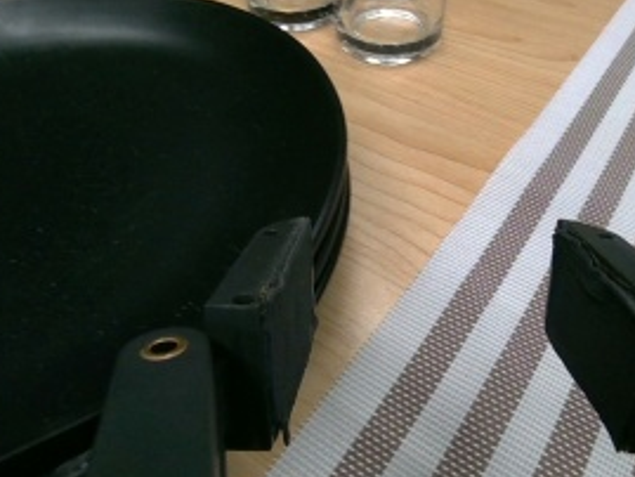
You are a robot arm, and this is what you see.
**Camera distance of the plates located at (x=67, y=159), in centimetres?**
19.6

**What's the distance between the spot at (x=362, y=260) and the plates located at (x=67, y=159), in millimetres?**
112

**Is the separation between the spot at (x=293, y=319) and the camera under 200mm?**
Yes.

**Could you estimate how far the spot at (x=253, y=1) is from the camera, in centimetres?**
29.1

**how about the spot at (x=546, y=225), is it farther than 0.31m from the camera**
No.

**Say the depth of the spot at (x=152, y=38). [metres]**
0.225

